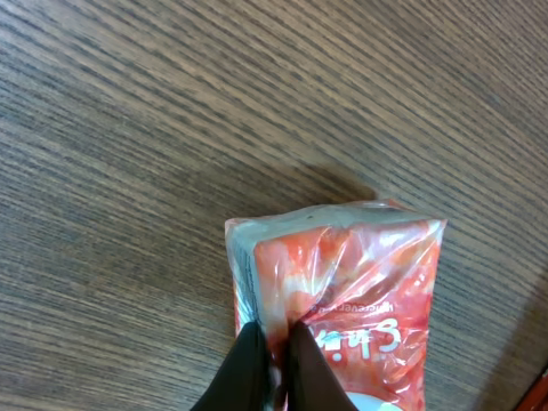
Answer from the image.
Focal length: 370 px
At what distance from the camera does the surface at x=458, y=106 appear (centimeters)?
11.8cm

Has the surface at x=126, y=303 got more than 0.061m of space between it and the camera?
Yes

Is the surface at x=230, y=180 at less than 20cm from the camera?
Yes

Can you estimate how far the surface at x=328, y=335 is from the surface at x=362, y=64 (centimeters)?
7.5cm

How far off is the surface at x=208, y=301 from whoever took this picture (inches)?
4.2in

